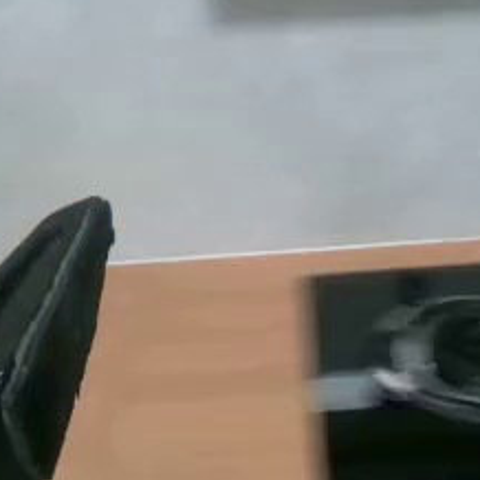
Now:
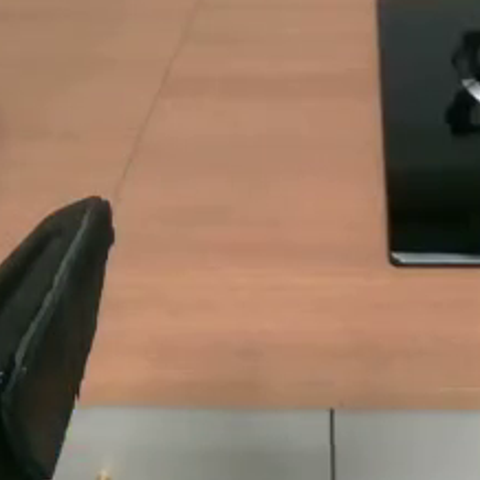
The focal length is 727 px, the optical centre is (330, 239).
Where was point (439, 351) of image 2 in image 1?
out of view
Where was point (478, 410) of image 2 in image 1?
out of view
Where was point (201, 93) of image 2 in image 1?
[152, 407]
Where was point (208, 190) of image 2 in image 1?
out of view
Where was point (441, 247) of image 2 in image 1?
out of view
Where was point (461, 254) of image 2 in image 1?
out of view
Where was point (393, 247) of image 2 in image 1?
out of view
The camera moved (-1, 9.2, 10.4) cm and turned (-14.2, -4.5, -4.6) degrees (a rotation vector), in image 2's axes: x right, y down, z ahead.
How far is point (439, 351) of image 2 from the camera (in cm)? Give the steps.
Match in image 1: out of view, so can't triangulate
Depth ≈ 40.5 cm
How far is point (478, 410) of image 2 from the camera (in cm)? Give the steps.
Match in image 1: out of view, so can't triangulate
Depth ≈ 39.4 cm
